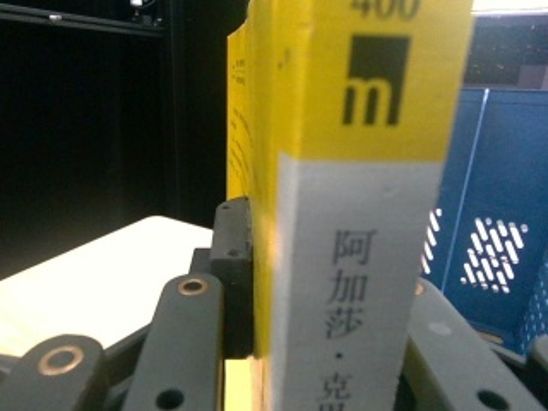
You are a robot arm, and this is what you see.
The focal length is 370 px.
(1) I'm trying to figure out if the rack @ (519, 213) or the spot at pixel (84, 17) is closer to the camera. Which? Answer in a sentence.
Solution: The nearer to the camera, of the rack @ (519, 213) and the spot at pixel (84, 17), is the rack @ (519, 213).
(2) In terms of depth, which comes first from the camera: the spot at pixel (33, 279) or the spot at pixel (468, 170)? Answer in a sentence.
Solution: Between the spot at pixel (33, 279) and the spot at pixel (468, 170), the one closer to the camera is the spot at pixel (468, 170).
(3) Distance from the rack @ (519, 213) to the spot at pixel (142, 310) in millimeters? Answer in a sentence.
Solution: Measured point to point, the spot at pixel (142, 310) and the rack @ (519, 213) are 445 mm apart.
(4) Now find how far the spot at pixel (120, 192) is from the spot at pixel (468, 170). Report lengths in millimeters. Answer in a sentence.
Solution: Taking depth into account, the spot at pixel (468, 170) and the spot at pixel (120, 192) are 1453 mm apart.
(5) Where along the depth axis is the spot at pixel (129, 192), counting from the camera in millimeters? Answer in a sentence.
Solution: The distance between the camera and the spot at pixel (129, 192) comes out to 1629 mm.
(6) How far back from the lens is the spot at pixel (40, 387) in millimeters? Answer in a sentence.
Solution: Along the camera's viewing axis, the spot at pixel (40, 387) is 48 mm out.
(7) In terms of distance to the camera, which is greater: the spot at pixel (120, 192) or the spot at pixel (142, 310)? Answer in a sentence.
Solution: For the spot at pixel (120, 192) versus the spot at pixel (142, 310), the deeper object is the spot at pixel (120, 192).
